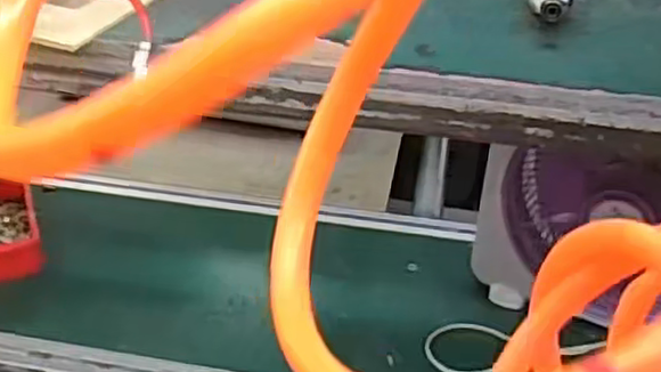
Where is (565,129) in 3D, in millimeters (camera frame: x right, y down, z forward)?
(192, -46, 633)

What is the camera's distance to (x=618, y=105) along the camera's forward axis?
0.61 meters

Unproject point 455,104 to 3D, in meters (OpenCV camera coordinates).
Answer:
(0.103, -0.067, 0.638)

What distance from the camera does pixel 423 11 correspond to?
0.73m

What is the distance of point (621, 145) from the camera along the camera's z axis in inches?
24.95

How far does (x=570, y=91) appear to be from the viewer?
2.029ft

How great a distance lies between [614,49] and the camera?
673 mm

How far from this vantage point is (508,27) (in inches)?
27.44

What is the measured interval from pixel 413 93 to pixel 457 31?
0.09 metres

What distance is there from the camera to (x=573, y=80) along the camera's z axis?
2.037 ft

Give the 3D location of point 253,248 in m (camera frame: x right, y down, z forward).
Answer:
(-0.122, 0.098, 1.223)

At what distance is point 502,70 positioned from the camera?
632 mm

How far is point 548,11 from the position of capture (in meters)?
0.68

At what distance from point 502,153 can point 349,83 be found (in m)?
0.76
